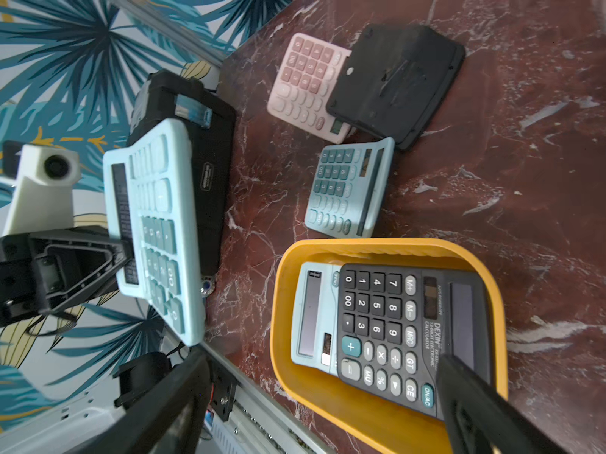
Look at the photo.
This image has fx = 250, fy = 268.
> What is the depth value of the spot at pixel <431, 98>? Answer in a sentence.
The camera's distance to the spot at pixel <431, 98> comes out to 0.273 m.
> Quick one: depth of the teal calculator seen at <347, 188>? Answer in a sentence.
The teal calculator seen at <347, 188> has a depth from the camera of 0.328 m.
> What distance is the spot at pixel <445, 28> from the camera at? Answer in a sentence.
Looking through the camera, the spot at pixel <445, 28> is about 0.288 m away.
> So how far away from us is the storage box seen at <281, 314> in this picture? Answer in a sentence.
From where the picture was taken, the storage box seen at <281, 314> is about 0.334 m away.
> closest to cam between the spot at pixel <581, 204> and the spot at pixel <499, 146>? Answer in a sentence.
Checking the spot at pixel <581, 204> against the spot at pixel <499, 146>, the one with less depth is the spot at pixel <581, 204>.
> Distance of the black calculator seen at <388, 330> from the lens? Answer in a sentence.
Seen from the camera, the black calculator seen at <388, 330> lies at a depth of 0.245 m.
> What's the camera's distance to the spot at pixel <378, 371>? Answer in a sentence.
Seen from the camera, the spot at pixel <378, 371> lies at a depth of 0.246 m.
